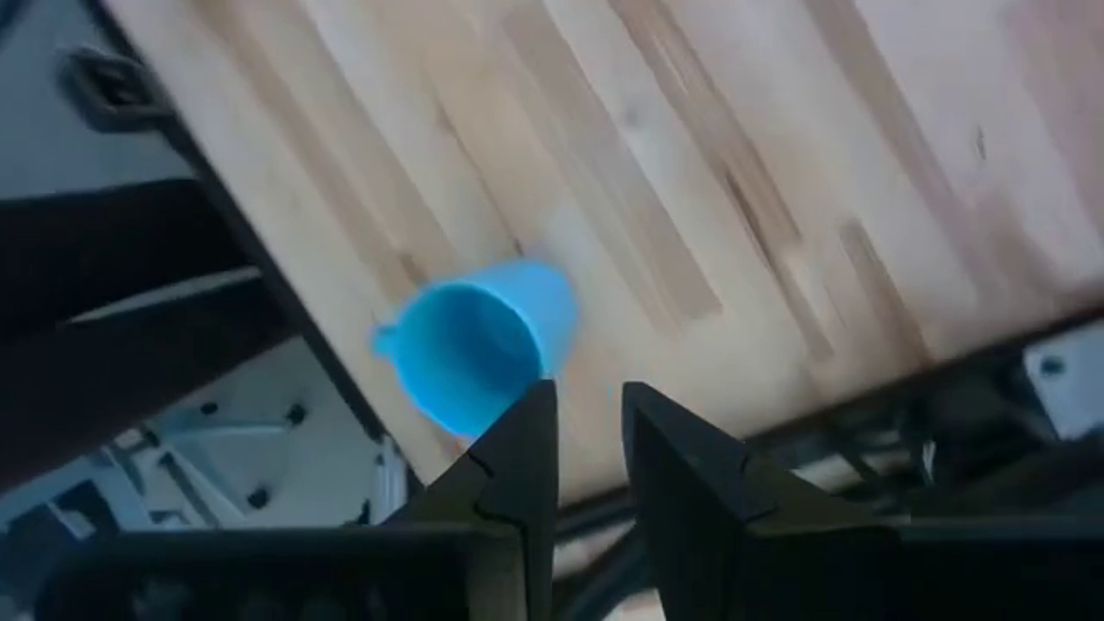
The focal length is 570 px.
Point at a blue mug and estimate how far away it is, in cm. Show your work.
Pixel: (475, 345)
Edges: (408, 396), (565, 275)
Apparent size = sqrt((565 - 408)^2 + (396 - 275)^2) = 198 px
True size ≈ 12.2 cm
Depth = focal length * true size / apparent size = 570 * 12.2 / 198 = 35.1 cm
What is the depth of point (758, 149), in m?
0.307
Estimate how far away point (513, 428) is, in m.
0.083
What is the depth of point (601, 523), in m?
0.392
